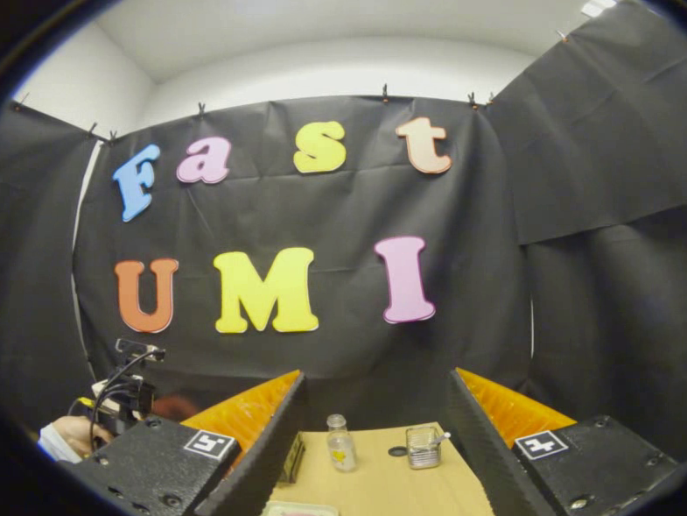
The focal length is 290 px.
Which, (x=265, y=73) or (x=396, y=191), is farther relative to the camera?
(x=265, y=73)

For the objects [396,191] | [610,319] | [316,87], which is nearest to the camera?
[610,319]

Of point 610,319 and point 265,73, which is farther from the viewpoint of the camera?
point 265,73

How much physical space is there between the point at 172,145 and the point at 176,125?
12.4 centimetres

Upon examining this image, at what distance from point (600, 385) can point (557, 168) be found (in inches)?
30.32

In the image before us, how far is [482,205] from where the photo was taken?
92.1cm

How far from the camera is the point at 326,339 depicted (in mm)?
858

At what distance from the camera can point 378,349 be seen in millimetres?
844

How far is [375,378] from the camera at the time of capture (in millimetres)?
827

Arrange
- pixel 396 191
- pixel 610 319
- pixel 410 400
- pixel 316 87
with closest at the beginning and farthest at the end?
pixel 610 319 < pixel 410 400 < pixel 396 191 < pixel 316 87

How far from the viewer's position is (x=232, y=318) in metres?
0.873

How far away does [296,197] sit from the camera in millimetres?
948

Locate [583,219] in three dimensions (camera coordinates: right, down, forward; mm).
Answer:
(677, -134, 584)

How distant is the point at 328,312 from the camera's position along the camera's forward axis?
87.5 centimetres

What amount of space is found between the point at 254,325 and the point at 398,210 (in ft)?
2.129

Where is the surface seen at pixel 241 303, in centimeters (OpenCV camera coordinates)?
(-34.0, 16.7, 88.5)

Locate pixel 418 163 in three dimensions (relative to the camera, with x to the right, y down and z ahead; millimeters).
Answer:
(269, -397, 960)

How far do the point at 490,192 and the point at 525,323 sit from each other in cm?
56.9

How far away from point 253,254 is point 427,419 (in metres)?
0.871

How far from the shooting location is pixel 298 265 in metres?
0.912

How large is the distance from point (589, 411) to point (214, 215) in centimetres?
143.5

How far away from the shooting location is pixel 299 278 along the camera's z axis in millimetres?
903

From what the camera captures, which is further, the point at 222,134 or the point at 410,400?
the point at 222,134
